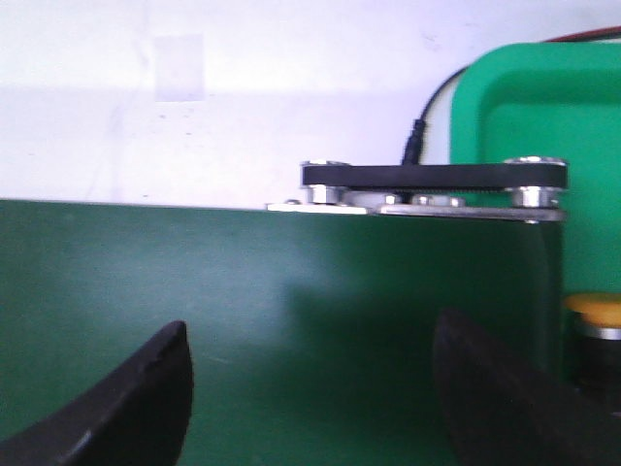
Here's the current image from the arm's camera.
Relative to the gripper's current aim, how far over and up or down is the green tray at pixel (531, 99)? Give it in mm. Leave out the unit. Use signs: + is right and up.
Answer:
118, 41
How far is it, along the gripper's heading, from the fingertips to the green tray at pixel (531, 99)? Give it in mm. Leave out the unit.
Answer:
174
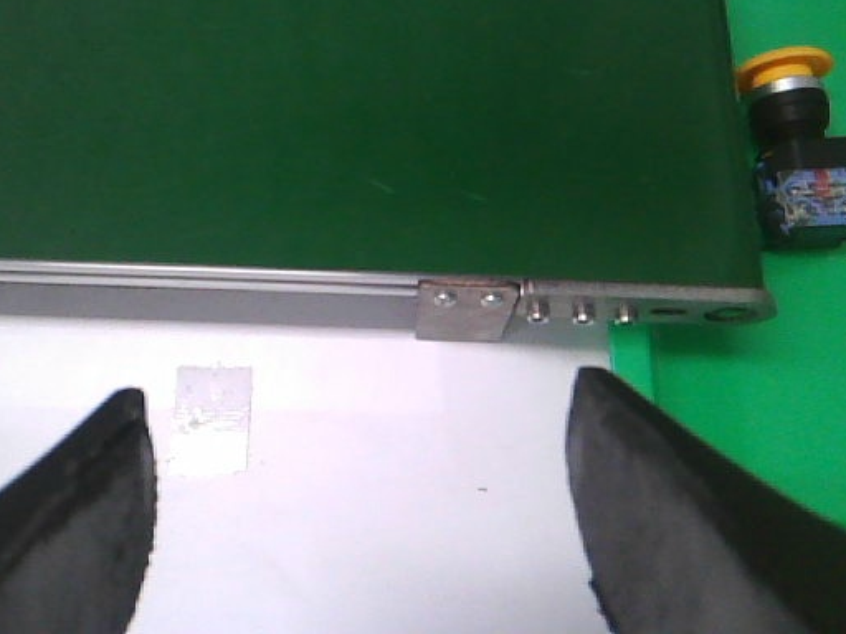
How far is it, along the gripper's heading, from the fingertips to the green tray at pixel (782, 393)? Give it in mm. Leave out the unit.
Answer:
175
